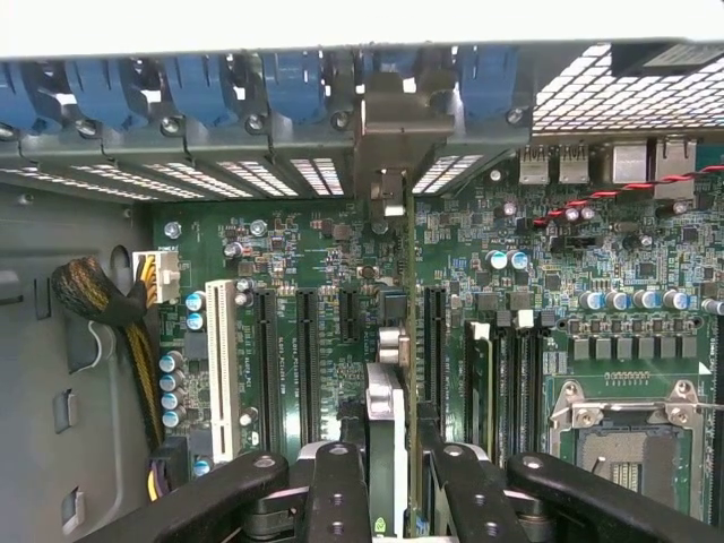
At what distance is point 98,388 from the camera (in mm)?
182

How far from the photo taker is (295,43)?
0.210 ft

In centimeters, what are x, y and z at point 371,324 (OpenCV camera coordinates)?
(0.5, 2.3, 21.7)

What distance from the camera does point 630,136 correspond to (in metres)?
0.179

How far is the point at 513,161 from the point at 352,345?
0.114 metres

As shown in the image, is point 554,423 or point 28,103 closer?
point 28,103

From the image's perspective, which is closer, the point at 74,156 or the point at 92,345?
the point at 74,156

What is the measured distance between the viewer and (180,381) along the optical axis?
216 mm

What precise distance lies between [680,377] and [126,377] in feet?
0.869

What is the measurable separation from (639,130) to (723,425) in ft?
0.508

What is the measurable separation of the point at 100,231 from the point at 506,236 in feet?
0.593

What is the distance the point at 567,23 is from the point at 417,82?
4.2 cm

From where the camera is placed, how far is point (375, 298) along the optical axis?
21.6 cm

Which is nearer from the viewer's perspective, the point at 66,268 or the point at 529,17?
the point at 529,17

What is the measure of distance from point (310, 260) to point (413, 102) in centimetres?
12.5

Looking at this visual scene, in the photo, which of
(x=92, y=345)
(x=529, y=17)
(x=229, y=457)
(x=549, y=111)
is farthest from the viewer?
(x=229, y=457)

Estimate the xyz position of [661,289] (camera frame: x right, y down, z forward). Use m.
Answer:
(0.146, 0.006, 0.214)

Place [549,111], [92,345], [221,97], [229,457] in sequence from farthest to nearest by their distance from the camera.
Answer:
[229,457]
[92,345]
[549,111]
[221,97]

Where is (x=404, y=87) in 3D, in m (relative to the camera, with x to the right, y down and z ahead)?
(0.010, -0.043, 0.101)

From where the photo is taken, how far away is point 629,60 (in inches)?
3.27

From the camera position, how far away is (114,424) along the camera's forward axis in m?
0.192

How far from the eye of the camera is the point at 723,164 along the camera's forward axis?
206mm

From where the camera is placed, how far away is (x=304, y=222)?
215 millimetres
